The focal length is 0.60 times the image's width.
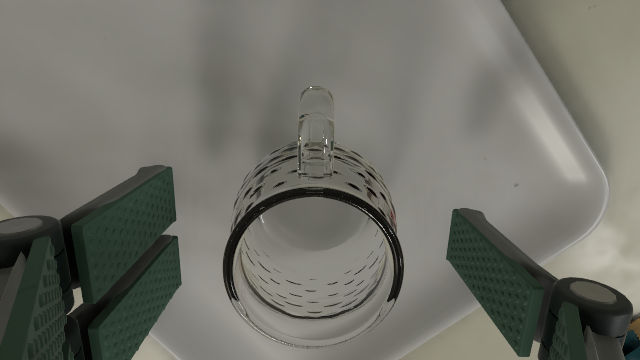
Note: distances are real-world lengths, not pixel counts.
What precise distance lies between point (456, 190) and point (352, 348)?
0.121 metres

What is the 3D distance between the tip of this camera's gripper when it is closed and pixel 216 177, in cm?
7.9

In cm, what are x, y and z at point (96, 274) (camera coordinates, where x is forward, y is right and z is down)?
(11.9, -6.8, 2.9)

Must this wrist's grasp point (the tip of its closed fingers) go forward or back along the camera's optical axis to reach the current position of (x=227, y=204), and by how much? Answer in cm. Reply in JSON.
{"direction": "forward", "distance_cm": 5.3}

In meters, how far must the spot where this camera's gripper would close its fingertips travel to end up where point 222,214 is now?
0.077

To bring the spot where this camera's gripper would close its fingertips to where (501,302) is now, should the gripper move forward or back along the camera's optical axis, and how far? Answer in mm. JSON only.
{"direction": "back", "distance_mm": 36}

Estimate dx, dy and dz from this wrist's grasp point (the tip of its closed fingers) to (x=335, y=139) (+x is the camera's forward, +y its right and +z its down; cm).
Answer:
(4.2, 1.1, -5.0)

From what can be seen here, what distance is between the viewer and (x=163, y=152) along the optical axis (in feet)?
0.712

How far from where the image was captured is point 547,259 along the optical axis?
0.735ft

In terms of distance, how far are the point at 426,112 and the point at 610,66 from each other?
101 mm

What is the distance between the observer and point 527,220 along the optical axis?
229 mm

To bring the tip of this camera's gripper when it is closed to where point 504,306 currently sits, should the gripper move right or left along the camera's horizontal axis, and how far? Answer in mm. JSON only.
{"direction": "right", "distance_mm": 66}

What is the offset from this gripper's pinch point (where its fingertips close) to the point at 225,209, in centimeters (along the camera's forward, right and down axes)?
(5.4, -5.3, -1.1)

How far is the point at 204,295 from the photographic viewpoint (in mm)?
243

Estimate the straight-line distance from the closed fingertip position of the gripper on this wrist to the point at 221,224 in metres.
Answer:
0.079

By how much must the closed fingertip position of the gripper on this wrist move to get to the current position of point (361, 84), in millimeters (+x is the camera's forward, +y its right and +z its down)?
(34, 25, -79)

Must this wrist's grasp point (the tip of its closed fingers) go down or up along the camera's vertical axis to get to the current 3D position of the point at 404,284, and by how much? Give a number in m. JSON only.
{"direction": "down", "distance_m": 0.037}

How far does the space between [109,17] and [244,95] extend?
0.251ft

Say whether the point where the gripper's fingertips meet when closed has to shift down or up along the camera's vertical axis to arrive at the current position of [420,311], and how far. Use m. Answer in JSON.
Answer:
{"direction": "down", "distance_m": 0.054}

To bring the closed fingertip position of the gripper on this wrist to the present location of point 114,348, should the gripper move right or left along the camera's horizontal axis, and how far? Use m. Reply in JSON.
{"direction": "left", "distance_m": 0.066}
